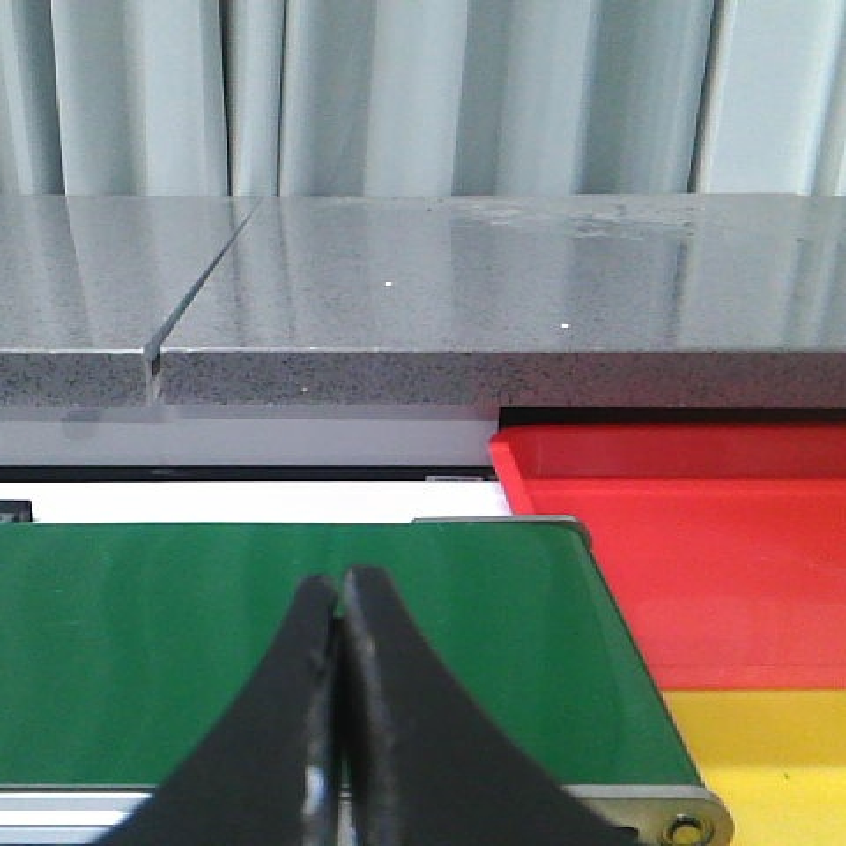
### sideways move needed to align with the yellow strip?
180 mm right

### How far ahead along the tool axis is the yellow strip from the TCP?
about 176 mm

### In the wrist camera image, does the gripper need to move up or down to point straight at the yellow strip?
down

